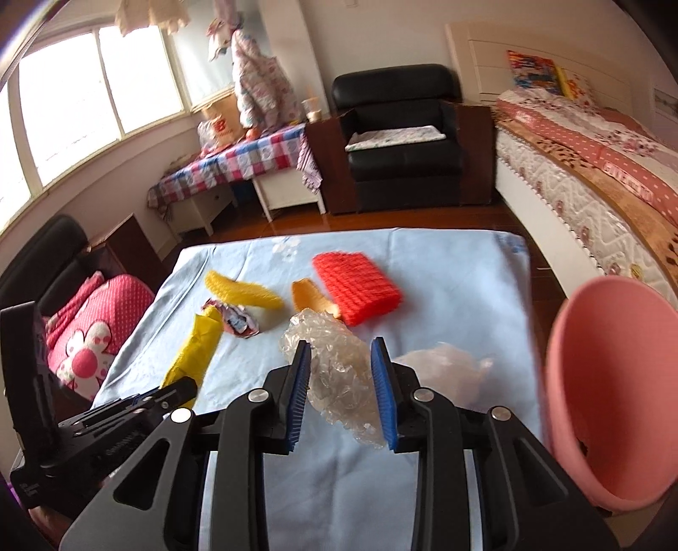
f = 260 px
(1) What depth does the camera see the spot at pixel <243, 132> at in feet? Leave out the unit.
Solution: 4.9
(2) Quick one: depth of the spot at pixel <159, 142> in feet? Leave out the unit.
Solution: 4.9
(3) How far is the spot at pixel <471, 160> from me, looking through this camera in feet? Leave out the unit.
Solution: 3.5
